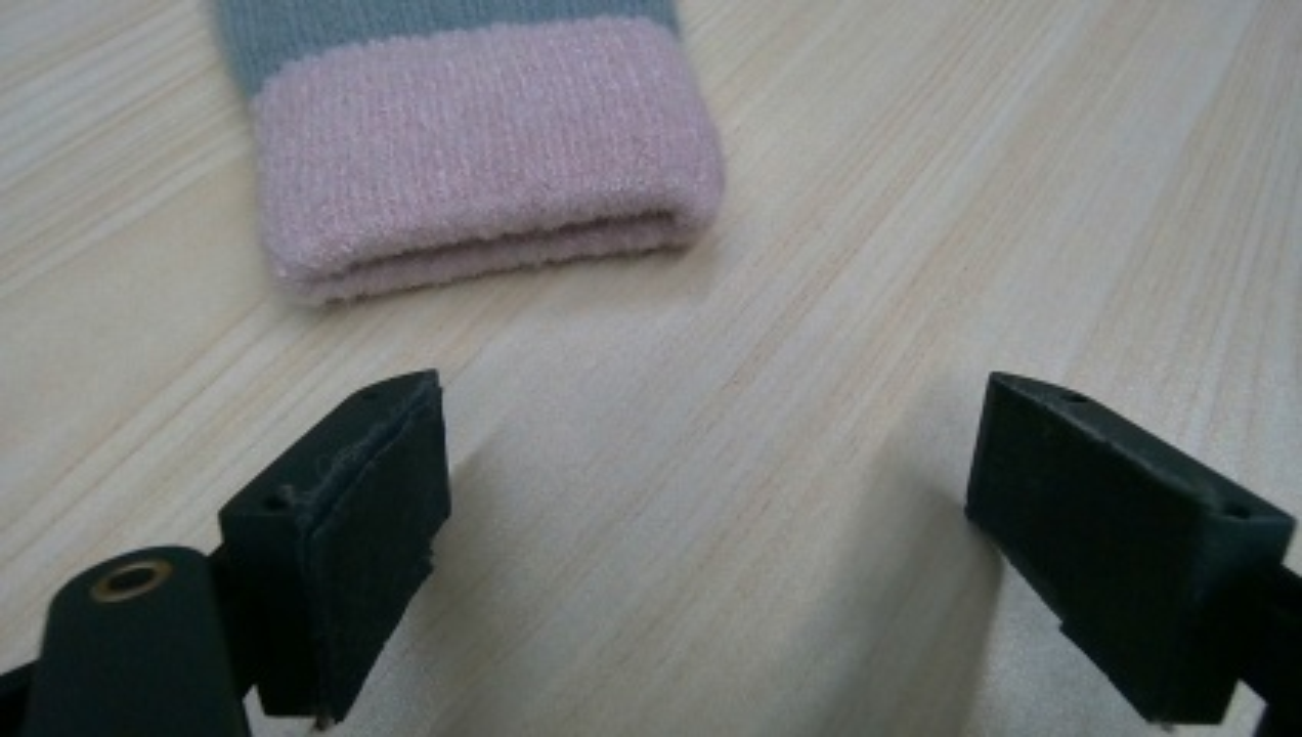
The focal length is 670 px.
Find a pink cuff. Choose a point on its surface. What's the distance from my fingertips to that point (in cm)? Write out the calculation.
Where the fingertips would meet: at (708, 413), depth ≈ 11.4 cm
Pink cuff: at (498, 145), depth ≈ 11.3 cm
Ahead = object depth - fingertip depth = 11.3 - 11.4 = -0.1 cm
Right of the fingertips ≈ -3.6 cm
Down from the fingertips ≈ -4.6 cm
Total distance = √(ahead² + right² + down²) = √((-0.1)² + (-3.6)² + (-4.6)²) = 5.8 cm
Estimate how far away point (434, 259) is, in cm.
11.5
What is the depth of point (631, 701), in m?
0.091
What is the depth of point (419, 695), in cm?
9.1
